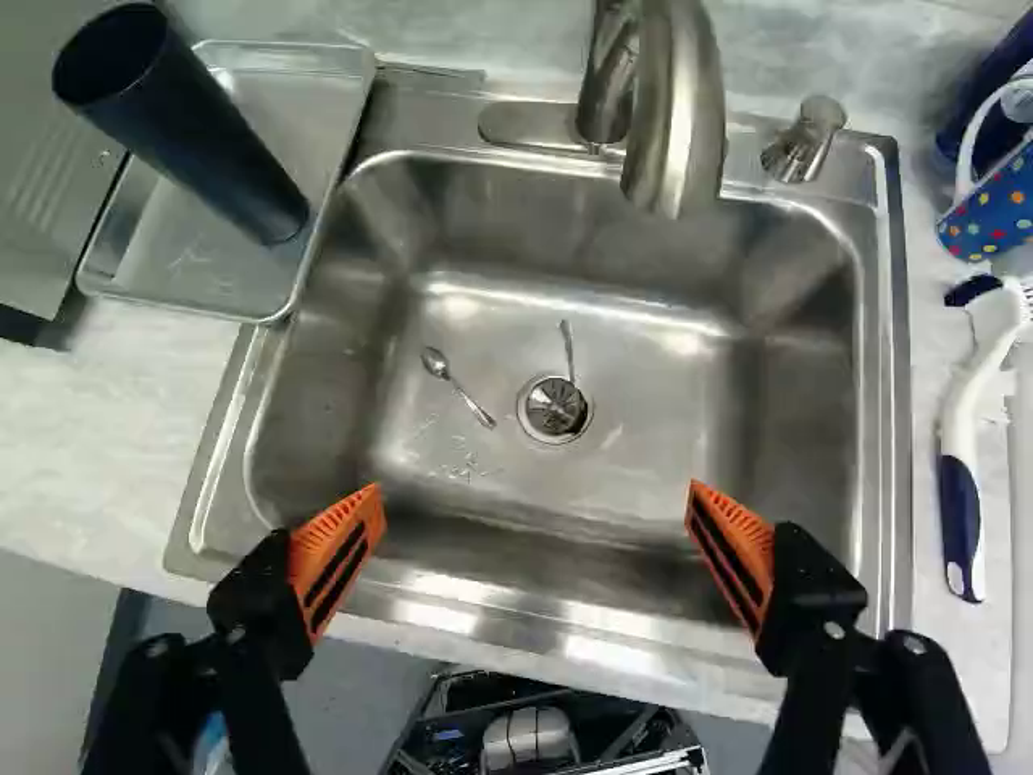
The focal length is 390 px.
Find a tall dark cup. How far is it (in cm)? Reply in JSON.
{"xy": [126, 73], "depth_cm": 26.5}
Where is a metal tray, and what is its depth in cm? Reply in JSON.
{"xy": [163, 251], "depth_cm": 39.4}
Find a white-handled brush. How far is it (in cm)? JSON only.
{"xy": [966, 561], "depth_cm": 30.4}
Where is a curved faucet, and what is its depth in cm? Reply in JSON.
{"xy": [651, 87], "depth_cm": 18.0}
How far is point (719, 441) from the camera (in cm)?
51.1
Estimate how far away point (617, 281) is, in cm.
55.1
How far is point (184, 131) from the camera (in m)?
0.265
